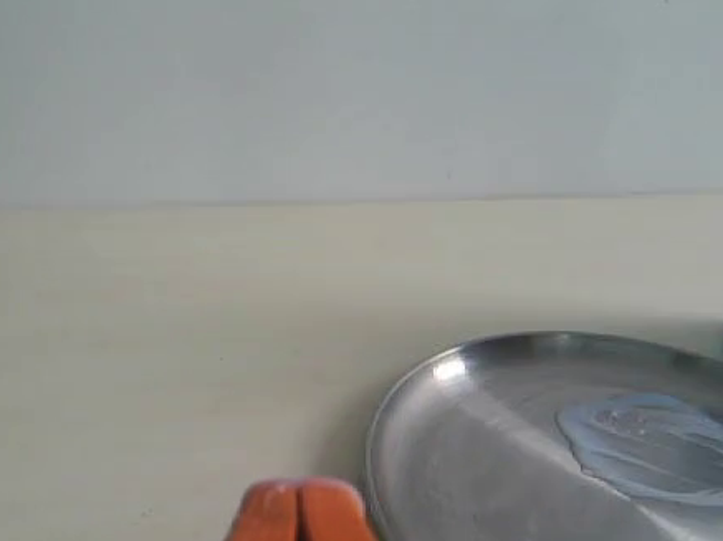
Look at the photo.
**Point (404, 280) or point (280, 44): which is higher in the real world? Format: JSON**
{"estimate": "point (280, 44)"}

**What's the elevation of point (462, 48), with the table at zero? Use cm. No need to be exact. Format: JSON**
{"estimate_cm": 13}

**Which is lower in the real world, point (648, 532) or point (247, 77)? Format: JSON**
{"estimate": "point (648, 532)"}

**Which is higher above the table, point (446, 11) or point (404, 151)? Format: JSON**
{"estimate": "point (446, 11)"}

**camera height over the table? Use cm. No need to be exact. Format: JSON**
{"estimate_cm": 27}

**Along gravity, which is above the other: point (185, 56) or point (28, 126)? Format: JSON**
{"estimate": "point (185, 56)"}

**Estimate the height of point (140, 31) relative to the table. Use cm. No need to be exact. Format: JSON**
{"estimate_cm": 14}

